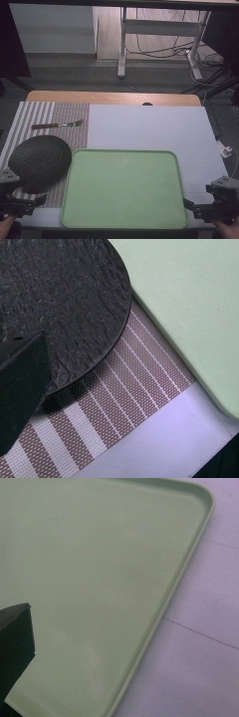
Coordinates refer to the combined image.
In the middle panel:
Given the surface at (100, 333) and the surface at (167, 312), the farther one from the lens is the surface at (167, 312).
In this photo, of the surface at (114, 431) and the surface at (52, 259), the one closer to the camera is the surface at (114, 431).
The plate at (24, 303) is at a depth of 7.3 in.
The surface at (155, 310) appears at a camera distance of 8.2 in.
The depth of the surface at (25, 288) is 7.6 in.
The straight-line distance between the surface at (114, 431) and the plate at (24, 303) is 5.0 in.
The surface at (149, 292) lies at roughly 8.6 in from the camera.
The estimated distance from the surface at (167, 312) to the surface at (100, 333) is 3.1 in.
